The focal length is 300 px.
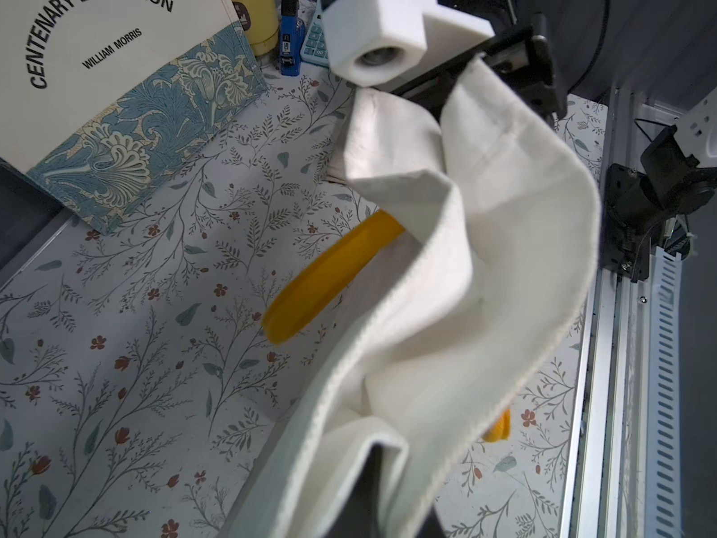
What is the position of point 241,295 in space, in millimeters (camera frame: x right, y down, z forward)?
(-150, 33, 410)

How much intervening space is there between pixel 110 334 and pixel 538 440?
52.6 centimetres

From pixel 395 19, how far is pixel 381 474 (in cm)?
12.0

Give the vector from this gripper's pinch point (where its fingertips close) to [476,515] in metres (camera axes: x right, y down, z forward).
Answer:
(0.118, 0.197, 0.217)

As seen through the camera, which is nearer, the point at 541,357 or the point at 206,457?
the point at 541,357

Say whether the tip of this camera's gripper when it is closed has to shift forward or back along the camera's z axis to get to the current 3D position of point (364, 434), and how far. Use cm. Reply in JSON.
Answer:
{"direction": "back", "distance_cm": 2.7}

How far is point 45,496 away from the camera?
33.1 centimetres

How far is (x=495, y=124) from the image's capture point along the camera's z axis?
103 mm

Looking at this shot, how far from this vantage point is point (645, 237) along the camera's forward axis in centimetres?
42.0

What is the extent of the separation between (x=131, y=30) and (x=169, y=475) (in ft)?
1.617

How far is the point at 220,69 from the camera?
0.494 metres

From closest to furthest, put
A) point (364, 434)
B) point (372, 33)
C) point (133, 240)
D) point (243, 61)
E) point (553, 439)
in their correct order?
point (364, 434)
point (372, 33)
point (553, 439)
point (133, 240)
point (243, 61)

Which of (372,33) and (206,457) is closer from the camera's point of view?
(372,33)

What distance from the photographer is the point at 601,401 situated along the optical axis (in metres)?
0.354

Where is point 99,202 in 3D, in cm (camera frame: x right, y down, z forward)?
(-33.7, -8.2, 42.8)

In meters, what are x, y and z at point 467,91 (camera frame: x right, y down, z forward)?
(0.041, -0.061, 0.108)

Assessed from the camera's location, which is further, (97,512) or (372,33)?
(97,512)

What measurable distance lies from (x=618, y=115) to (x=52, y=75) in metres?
0.863

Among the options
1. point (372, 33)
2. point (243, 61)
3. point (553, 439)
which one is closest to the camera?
point (372, 33)

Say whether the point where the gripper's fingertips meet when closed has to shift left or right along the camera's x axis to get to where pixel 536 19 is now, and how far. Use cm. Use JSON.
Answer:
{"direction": "right", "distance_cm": 7.2}

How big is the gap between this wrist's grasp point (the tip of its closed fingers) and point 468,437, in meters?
0.038

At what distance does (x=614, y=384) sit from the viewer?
36.0 cm

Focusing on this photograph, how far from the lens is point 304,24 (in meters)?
0.624

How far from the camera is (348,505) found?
0.061 meters

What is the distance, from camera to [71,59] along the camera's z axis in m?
0.371

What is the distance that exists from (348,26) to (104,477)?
1.456ft

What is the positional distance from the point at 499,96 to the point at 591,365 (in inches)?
16.25
